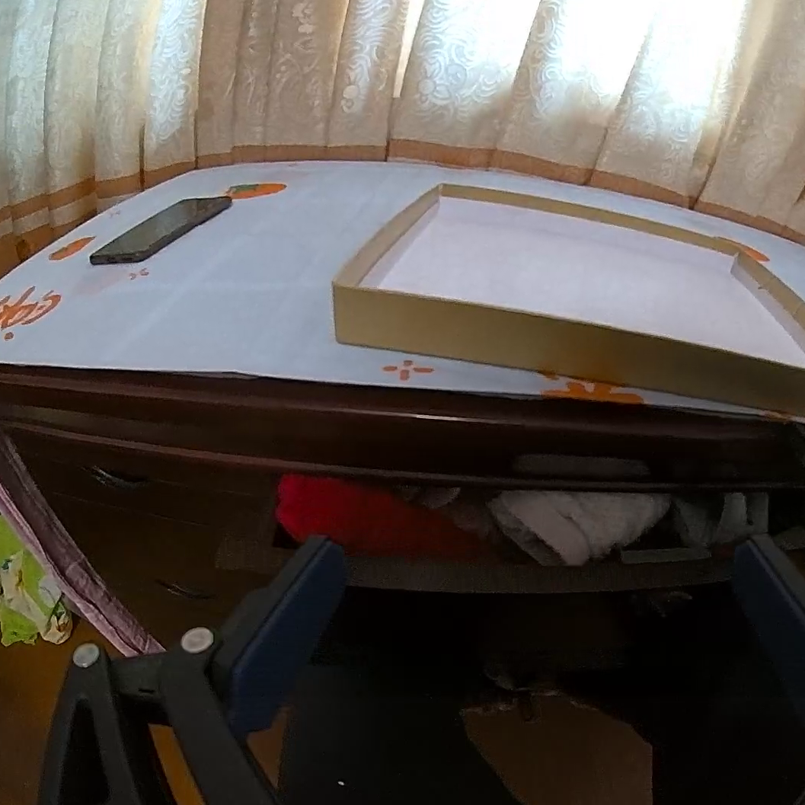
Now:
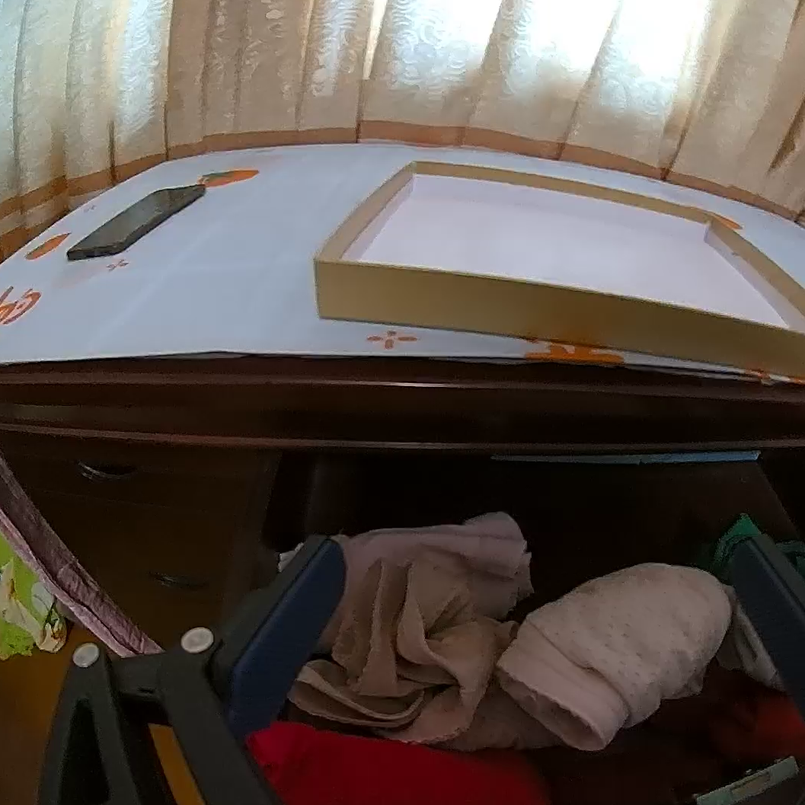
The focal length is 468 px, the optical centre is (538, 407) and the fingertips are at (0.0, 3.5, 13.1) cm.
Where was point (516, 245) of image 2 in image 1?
[540, 276]
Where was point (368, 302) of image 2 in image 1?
[386, 330]
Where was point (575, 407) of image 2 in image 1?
[590, 446]
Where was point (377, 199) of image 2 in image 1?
[400, 223]
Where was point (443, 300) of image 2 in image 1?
[462, 331]
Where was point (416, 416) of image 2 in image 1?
[426, 447]
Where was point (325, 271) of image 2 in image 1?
[343, 296]
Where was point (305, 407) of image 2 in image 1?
[316, 434]
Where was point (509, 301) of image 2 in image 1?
[528, 334]
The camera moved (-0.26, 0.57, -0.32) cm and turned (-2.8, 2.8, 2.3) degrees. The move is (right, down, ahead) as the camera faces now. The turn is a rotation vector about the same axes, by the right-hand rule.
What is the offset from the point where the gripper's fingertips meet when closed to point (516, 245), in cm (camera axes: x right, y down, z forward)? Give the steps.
Same point in image 1: (540, 276)
Lens distortion: small
With the camera's turn undone = (540, 276) rotated by (2.8, -2.8, -2.3) degrees = (511, 251)
Shift in y = 251 - 245 = 6 px, too small to triangulate
Depth by eye ≈ 28.9 cm
Right of the camera ≈ -1.4 cm
Down from the camera ≈ -10.5 cm
From the fingertips = (right, down, depth) - fingertips = (-1.4, -10.5, 28.9) - (0.0, 3.5, 13.1) = (-1.4, -14.0, 15.8) cm
Would closing now pinch that exact spot? no
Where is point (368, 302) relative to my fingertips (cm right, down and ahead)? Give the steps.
Same point in image 1: (386, 330)
Lens distortion: too large to triangulate
Depth by eye ≈ 18.6 cm
Right of the camera ≈ -7.2 cm
Down from the camera ≈ -4.5 cm
From the fingertips = (right, down, depth) - fingertips = (-7.2, -4.5, 18.6) - (0.0, 3.5, 13.1) = (-7.2, -8.0, 5.5) cm
Would closing now pinch that exact spot? no
